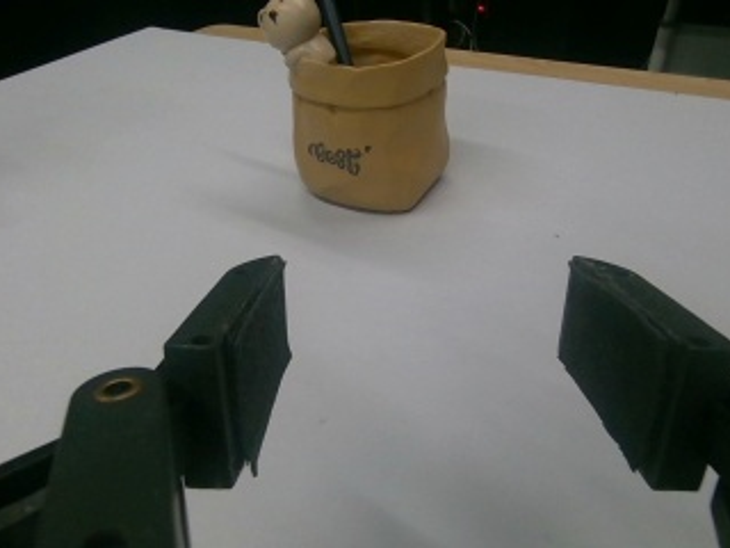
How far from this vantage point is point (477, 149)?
0.995ft

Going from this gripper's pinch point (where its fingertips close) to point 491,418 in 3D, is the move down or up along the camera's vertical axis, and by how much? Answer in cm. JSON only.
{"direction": "down", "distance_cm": 4.2}

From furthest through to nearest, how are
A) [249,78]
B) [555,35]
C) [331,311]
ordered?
[555,35], [249,78], [331,311]

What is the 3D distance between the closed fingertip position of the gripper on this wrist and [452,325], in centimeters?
8.9

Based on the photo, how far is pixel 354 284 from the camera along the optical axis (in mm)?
223

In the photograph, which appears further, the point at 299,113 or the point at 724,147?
the point at 724,147

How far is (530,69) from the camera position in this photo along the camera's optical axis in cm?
45.0

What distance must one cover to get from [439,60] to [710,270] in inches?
5.84

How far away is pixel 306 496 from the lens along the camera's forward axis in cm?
15.2

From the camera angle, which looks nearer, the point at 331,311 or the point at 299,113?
the point at 331,311

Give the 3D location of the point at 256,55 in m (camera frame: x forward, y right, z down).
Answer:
(0.496, -0.107, -0.217)

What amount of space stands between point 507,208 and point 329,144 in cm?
9.6

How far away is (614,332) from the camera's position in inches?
3.22

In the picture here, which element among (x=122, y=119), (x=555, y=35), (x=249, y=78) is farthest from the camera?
(x=555, y=35)

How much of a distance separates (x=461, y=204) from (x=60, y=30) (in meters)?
0.94

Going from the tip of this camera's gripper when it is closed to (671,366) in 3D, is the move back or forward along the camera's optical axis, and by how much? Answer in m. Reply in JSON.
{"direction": "back", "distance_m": 0.043}

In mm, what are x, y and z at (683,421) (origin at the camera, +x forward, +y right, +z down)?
(70, 46, 21)

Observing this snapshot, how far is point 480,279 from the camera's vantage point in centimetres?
21.5

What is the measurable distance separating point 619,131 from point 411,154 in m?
0.15

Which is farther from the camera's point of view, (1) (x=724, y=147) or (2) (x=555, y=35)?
(2) (x=555, y=35)

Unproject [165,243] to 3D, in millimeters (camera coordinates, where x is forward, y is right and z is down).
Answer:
(265, -105, -16)

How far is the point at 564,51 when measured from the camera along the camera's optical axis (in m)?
1.52

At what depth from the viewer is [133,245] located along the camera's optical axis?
267 millimetres

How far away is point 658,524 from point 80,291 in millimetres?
251

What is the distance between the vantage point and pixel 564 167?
277 millimetres

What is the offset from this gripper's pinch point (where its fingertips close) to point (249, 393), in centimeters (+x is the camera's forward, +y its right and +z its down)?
(-3.4, -3.1, 1.2)

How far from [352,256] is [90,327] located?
12.1 centimetres
